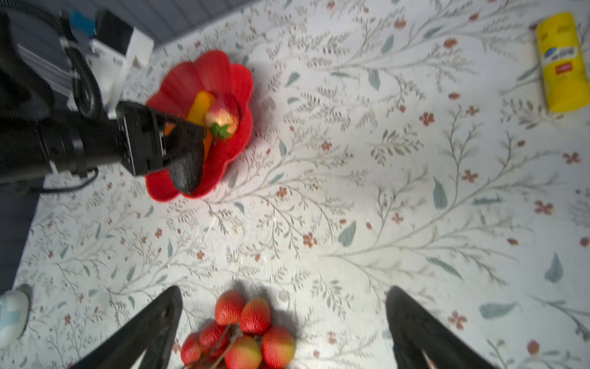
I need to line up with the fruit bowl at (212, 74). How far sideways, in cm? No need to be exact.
I'd say 14 cm left.
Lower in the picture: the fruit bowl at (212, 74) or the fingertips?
The fingertips are lower in the picture.
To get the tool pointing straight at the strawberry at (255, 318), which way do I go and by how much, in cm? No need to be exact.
The offset is 4 cm left and 16 cm down.
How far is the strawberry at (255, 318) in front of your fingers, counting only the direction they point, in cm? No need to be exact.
9 cm from the fingertips.
